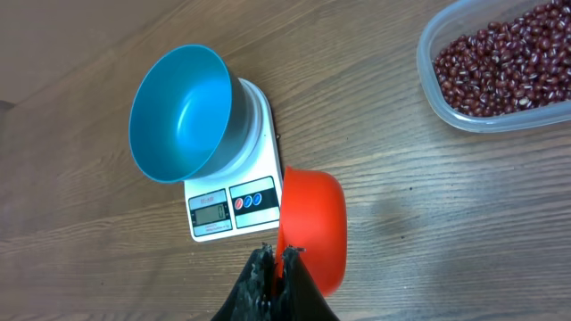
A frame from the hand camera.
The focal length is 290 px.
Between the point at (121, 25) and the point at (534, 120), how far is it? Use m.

Roughly 0.682m.

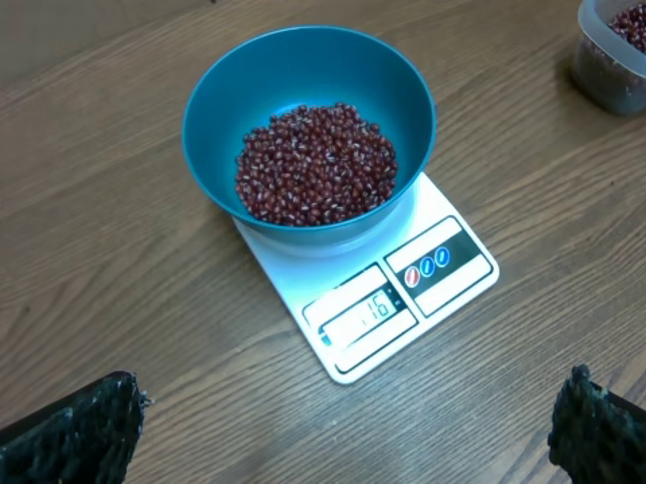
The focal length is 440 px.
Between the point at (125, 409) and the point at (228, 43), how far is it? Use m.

Roughly 0.457m.

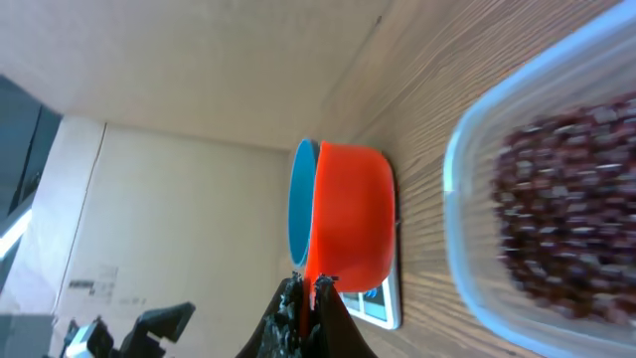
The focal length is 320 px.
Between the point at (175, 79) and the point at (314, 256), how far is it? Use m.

Roughly 0.748m.

